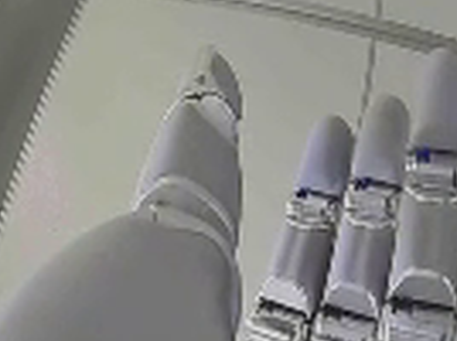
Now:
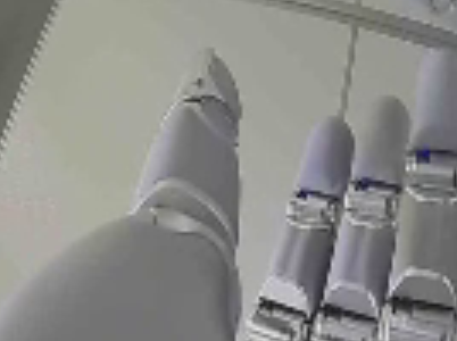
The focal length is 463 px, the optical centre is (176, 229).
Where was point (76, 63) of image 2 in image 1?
[96, 77]
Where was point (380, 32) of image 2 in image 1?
[392, 43]
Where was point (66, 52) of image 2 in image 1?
[85, 67]
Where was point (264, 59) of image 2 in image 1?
[282, 73]
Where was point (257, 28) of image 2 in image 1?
[275, 43]
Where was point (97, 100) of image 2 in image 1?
[116, 114]
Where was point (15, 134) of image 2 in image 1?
[35, 148]
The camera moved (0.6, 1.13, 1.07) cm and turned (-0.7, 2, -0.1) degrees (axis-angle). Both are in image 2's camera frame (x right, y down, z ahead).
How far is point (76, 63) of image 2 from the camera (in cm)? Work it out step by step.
In image 1: (96, 77)
Lens distortion: too large to triangulate
Depth ≈ 110.0 cm
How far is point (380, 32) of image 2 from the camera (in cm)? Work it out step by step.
In image 1: (392, 43)
Lens distortion: too large to triangulate
Depth ≈ 90.5 cm
